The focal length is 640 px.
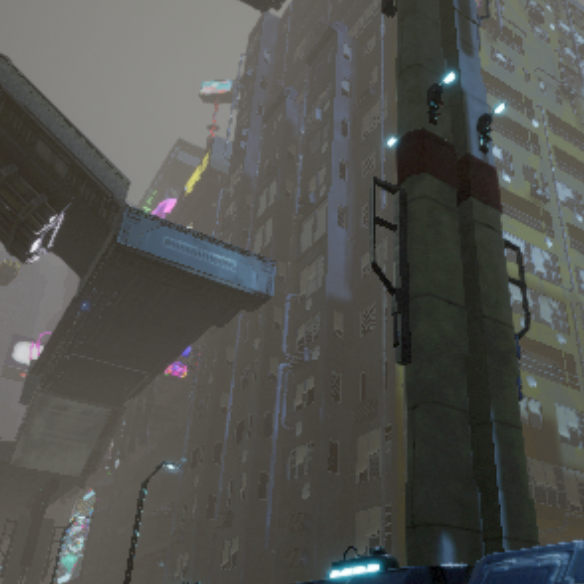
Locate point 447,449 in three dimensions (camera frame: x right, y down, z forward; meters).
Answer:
(2.25, 2.28, 8.95)

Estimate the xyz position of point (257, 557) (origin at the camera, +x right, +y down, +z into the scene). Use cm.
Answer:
(-153, 1187, 2788)

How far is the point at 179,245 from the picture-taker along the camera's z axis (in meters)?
23.0

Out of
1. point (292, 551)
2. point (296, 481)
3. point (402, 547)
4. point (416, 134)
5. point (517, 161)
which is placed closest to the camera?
point (416, 134)

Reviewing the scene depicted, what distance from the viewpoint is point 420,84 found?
12641 mm

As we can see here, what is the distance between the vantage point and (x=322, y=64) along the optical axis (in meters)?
38.8

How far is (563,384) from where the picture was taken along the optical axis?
31.2 metres

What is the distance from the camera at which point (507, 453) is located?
9.54 meters

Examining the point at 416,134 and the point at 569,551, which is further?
the point at 416,134

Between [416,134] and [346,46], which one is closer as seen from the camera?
[416,134]

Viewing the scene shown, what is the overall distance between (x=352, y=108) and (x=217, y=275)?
16.5 m

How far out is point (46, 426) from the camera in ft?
125

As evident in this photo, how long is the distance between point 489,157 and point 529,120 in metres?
29.5

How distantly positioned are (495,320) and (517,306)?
2138 cm

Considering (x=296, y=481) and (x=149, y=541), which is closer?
(x=296, y=481)

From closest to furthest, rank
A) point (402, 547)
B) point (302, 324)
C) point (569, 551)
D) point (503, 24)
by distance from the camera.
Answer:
point (569, 551)
point (402, 547)
point (302, 324)
point (503, 24)

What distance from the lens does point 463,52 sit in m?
14.2

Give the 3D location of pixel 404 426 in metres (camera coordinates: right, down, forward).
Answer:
(4.16, 4.99, 23.09)

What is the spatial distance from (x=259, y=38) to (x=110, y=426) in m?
34.2

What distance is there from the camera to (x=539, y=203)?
35614 mm

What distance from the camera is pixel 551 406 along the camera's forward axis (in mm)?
28555

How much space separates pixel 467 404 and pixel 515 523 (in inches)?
72.0

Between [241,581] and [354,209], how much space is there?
1814 cm
